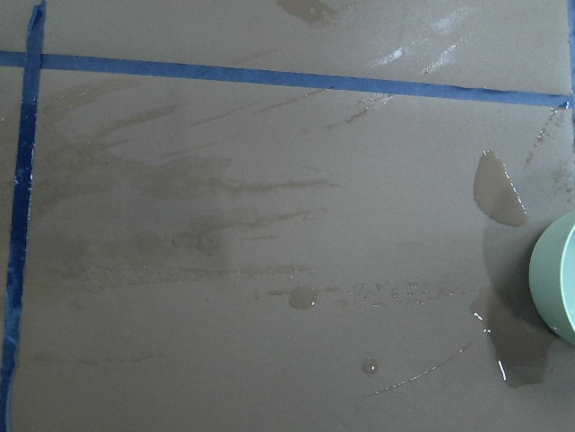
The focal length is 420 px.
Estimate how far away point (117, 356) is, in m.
0.265
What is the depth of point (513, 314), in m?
0.304
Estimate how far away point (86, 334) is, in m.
0.263
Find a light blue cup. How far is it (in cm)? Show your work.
Location: (552, 265)
Opposite edges: (552, 224), (552, 328)
Size in the image = 328 - 224 = 104 px
Physical size: about 7.3 cm
Depth = focal length * physical size / size in the image = 420 * 7.3 / 104 = 29.5 cm
